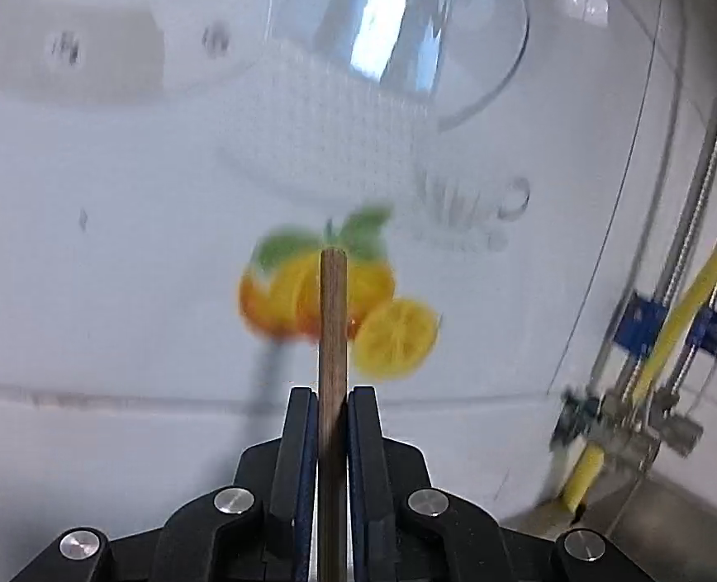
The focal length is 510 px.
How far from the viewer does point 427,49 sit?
0.552 ft

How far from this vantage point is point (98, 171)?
121mm

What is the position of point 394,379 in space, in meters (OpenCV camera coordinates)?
(0.016, 0.038, 0.218)

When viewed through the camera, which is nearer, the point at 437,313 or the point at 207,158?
the point at 207,158

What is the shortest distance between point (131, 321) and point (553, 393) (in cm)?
27.2

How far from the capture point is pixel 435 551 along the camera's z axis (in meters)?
0.075

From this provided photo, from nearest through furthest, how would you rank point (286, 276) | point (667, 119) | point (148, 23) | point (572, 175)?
1. point (148, 23)
2. point (286, 276)
3. point (572, 175)
4. point (667, 119)

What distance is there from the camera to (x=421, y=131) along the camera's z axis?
7.07 inches

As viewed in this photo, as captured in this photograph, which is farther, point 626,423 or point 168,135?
point 626,423

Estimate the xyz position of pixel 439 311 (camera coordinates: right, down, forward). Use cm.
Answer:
(3.5, 0.9, 21.9)

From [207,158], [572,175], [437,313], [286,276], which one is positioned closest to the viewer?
[207,158]

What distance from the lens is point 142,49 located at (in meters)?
0.116

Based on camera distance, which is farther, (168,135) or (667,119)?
(667,119)

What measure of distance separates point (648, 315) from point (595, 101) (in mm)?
152

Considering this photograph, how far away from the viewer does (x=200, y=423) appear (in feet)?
0.552

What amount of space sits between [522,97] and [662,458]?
1.683 ft

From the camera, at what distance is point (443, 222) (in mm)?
202

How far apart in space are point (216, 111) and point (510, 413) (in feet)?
0.792

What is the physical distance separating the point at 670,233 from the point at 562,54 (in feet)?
0.743

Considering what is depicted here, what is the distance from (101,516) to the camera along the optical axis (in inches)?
6.17

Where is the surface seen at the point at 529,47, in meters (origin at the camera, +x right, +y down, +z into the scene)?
(0.077, -0.107, 0.198)

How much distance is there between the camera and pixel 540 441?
0.337m

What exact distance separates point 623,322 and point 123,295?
31.7 centimetres
